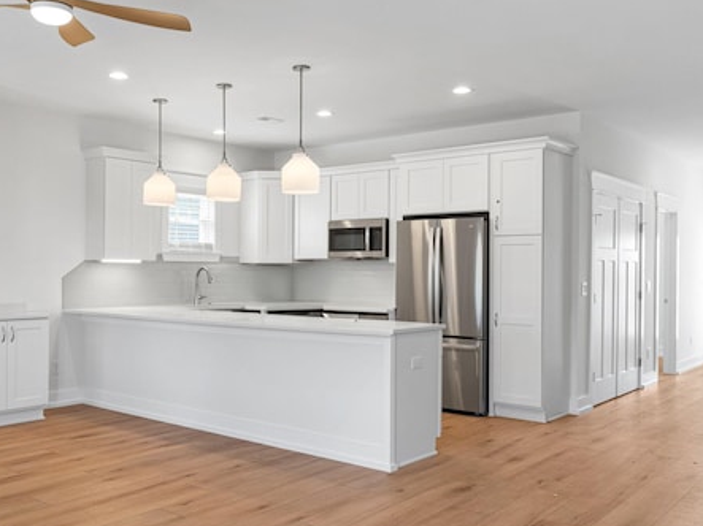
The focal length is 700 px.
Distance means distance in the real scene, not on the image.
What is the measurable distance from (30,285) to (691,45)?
18.0 feet

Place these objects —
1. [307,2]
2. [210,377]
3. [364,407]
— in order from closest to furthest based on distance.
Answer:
[307,2] → [364,407] → [210,377]

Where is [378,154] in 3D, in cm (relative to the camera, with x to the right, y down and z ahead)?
(29, -118, 771)

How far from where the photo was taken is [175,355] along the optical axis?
5.65m

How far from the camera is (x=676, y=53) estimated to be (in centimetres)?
479

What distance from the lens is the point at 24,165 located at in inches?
242

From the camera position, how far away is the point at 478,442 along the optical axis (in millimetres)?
5233

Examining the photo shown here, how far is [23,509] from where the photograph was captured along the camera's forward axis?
11.7ft

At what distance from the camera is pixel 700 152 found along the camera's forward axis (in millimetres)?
8717

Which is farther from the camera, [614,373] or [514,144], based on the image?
[614,373]

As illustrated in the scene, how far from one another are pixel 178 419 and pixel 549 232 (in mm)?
3509

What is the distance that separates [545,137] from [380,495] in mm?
3537

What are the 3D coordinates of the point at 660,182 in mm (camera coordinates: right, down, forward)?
(3638, -941, 8546)

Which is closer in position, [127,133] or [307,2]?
[307,2]

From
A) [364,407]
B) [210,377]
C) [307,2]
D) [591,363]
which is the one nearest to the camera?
[307,2]

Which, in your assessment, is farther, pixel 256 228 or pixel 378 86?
pixel 256 228

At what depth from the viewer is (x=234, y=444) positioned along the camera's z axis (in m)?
4.99

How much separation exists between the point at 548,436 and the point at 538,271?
1.38 meters

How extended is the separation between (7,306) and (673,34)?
5460 millimetres

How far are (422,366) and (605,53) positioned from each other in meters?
2.40

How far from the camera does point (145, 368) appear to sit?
233 inches

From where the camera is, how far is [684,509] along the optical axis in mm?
3842

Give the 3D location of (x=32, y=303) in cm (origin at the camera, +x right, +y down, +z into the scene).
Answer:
(-286, 36, 616)
